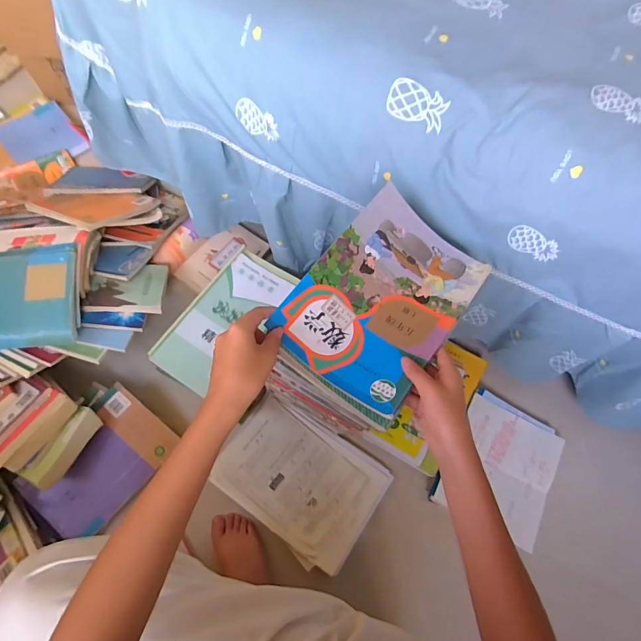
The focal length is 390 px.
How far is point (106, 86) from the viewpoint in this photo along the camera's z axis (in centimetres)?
78.2

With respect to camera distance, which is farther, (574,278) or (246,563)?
(246,563)

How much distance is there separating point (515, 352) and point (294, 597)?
1.929ft

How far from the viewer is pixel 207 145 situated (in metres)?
0.701

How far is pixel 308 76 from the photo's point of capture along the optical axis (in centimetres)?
51.7

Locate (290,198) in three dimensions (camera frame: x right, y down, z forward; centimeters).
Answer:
(-5.2, -21.2, 69.6)

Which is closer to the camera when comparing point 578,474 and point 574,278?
point 574,278

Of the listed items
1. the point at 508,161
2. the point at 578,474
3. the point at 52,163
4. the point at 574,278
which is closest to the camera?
the point at 508,161

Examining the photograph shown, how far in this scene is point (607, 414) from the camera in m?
0.765

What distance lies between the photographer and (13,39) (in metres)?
1.110

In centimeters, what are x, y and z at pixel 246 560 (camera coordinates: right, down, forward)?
(-13.9, 45.0, 70.5)

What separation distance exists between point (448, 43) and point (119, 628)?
69.1 cm

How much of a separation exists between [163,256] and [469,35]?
739mm

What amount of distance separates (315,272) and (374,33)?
1.016 feet

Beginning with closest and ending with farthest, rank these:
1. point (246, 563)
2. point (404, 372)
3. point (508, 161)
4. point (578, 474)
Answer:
point (404, 372)
point (508, 161)
point (246, 563)
point (578, 474)

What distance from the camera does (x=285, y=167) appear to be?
2.071 ft

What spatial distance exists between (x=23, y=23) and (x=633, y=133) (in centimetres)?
145.8

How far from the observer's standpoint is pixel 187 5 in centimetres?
53.3

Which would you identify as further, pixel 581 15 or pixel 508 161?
pixel 581 15

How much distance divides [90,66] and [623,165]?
0.880 metres

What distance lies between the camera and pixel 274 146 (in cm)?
60.7

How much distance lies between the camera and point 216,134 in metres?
0.652

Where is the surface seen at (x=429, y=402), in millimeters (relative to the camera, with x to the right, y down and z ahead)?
(113, 87, 400)
